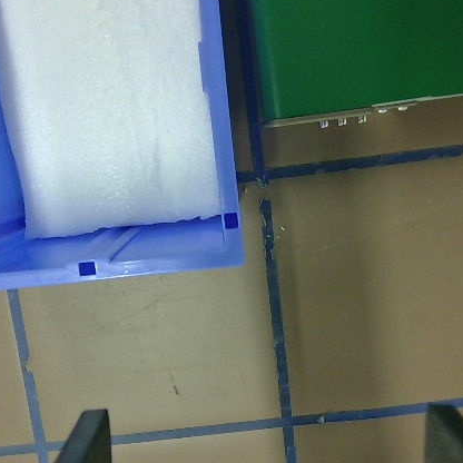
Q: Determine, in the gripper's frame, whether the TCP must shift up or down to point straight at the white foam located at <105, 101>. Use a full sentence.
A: In the gripper's frame, pointing straight at the white foam located at <105, 101> requires the gripper to move up.
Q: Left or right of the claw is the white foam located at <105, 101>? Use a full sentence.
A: Relative to the end effector, the white foam located at <105, 101> falls on the left.
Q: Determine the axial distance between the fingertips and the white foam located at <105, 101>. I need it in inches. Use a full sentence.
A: The gripper's remaining advance to be level with the white foam located at <105, 101> is 10.0 in.
